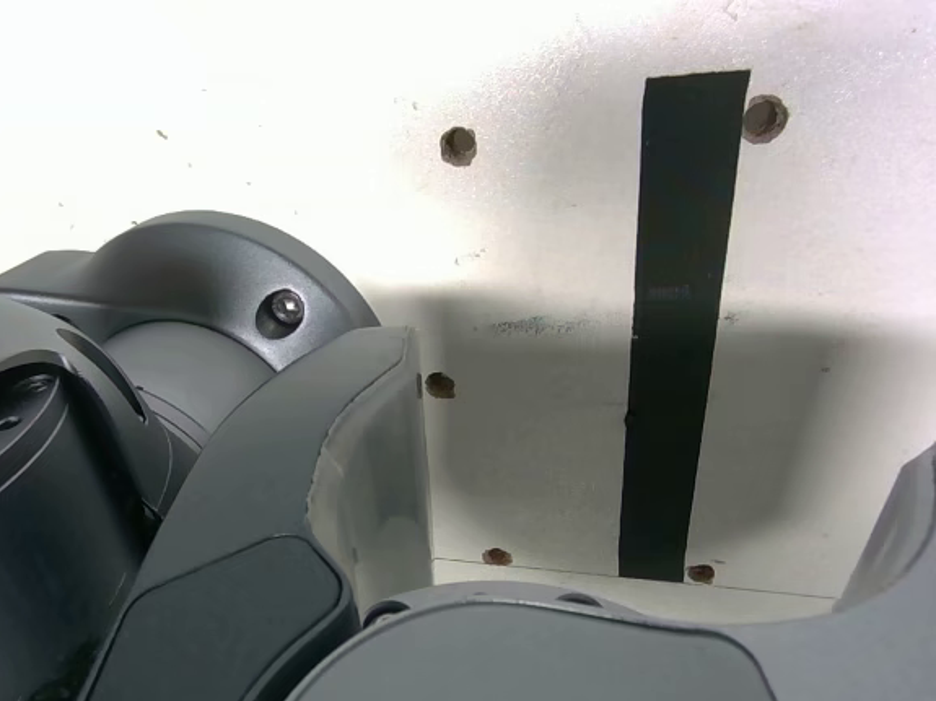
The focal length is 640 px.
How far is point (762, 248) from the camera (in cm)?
14.4
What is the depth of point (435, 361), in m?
0.181
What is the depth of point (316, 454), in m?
0.084
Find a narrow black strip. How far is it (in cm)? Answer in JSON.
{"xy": [692, 113], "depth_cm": 13.3}
